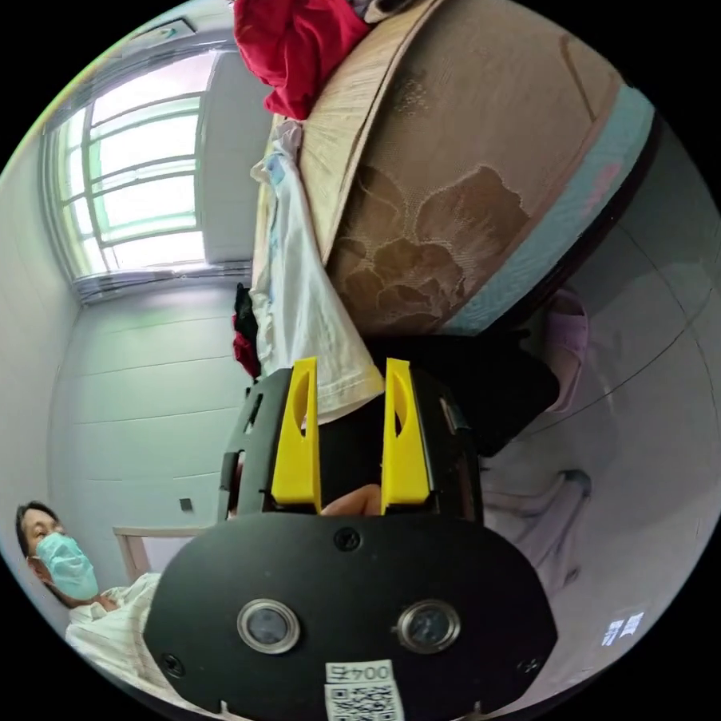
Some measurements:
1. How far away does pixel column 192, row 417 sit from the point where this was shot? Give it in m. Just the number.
1.7
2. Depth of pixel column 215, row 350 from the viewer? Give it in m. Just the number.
2.2
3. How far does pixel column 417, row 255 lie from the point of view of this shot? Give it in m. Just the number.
0.2
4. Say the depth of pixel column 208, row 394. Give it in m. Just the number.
1.9
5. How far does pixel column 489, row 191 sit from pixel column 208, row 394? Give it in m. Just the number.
2.4
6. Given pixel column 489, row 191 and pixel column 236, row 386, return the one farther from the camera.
pixel column 236, row 386
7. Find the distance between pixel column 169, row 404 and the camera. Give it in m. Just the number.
1.7
